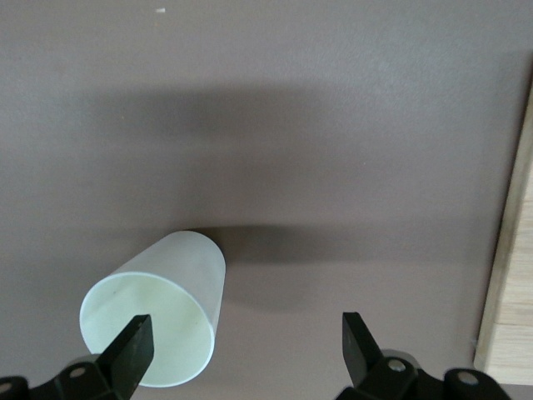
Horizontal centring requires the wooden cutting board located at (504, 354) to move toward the left.
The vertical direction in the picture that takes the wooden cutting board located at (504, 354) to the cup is up.
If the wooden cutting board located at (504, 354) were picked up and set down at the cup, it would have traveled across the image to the left.
